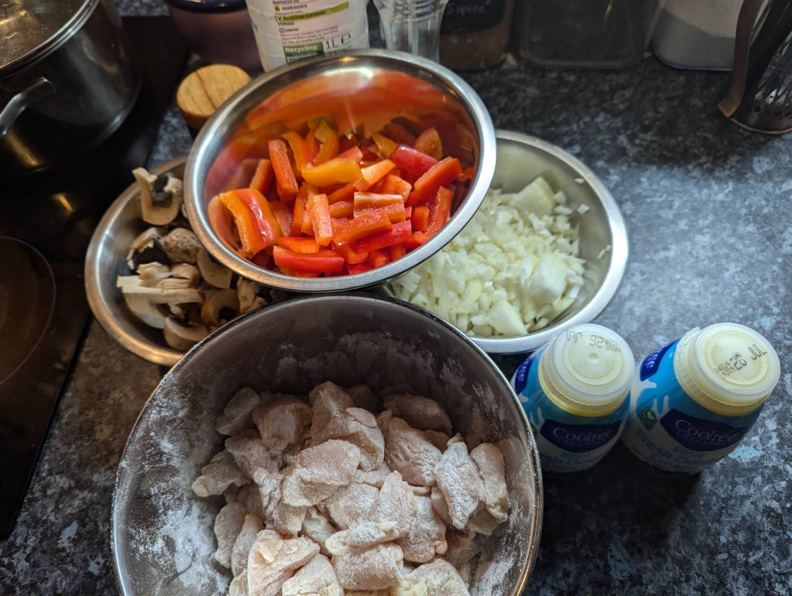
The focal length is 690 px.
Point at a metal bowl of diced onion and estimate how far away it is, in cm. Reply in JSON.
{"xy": [585, 242], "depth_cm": 45.1}
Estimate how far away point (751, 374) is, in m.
0.31
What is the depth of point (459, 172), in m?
0.42
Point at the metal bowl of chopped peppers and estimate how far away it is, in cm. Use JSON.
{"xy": [339, 171], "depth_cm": 41.3}
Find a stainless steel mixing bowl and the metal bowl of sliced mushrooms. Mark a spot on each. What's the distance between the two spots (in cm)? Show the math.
Stainless steel mixing bowl: at (332, 81), depth ≈ 43.2 cm
Metal bowl of sliced mushrooms: at (161, 273), depth ≈ 41.9 cm
Gap across the image ≈ 15.8 cm
Depth gap = 43.2 − 41.9 = 1.3 cm
Total distance = √(gap across the image² + depth gap²) = √(15.8² + 1.3²) = 15.9 cm
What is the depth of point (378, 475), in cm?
35.9
